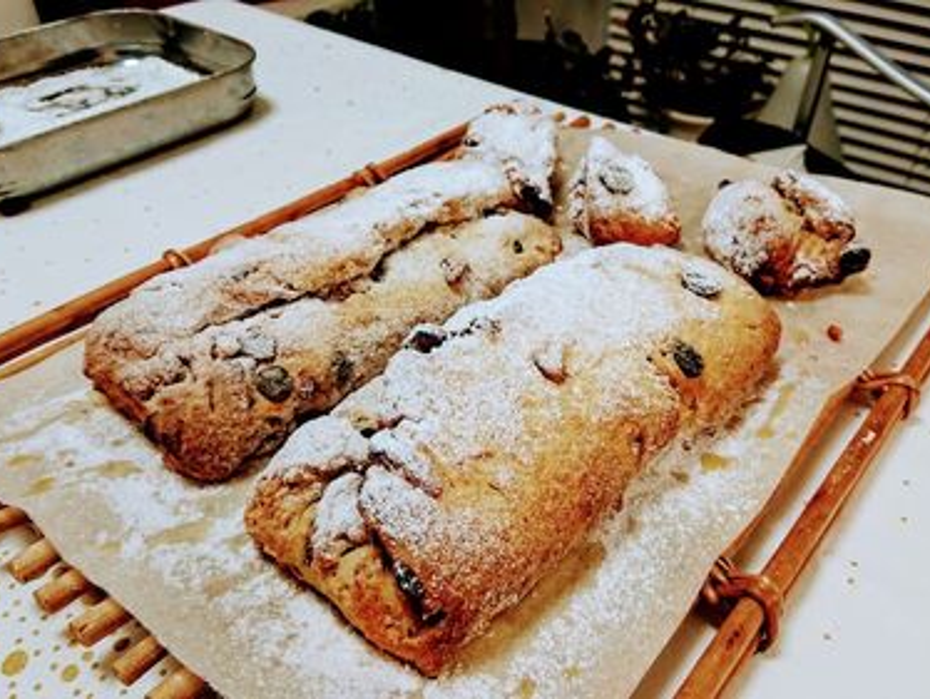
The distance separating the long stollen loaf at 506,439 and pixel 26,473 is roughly 7.7 inches.
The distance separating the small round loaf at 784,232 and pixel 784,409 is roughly 4.1 inches.
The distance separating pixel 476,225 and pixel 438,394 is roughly 6.2 inches.
